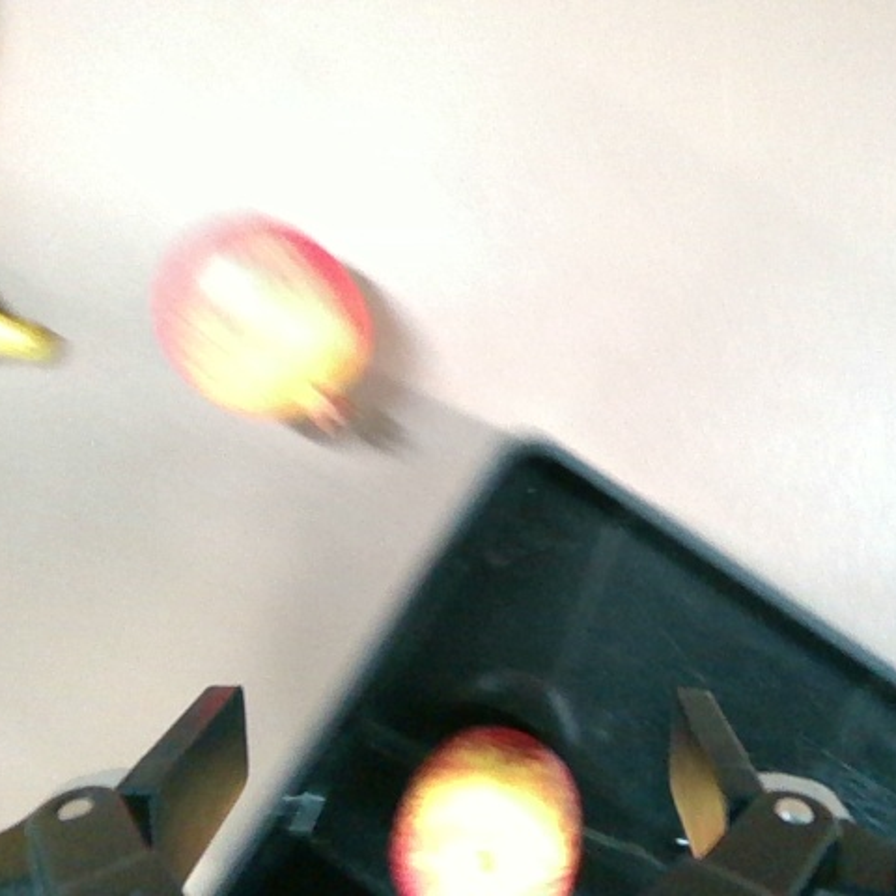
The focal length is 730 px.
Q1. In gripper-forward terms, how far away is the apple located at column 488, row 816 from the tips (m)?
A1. Around 0.093 metres forward.

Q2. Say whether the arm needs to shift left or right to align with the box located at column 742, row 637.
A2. Confirmed: right.

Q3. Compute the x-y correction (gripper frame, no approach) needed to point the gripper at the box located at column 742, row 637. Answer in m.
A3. Move 0.113 metres right and 0.030 metres down.

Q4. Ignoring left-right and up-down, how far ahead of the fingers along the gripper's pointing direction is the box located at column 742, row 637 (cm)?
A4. 14.7 centimetres.

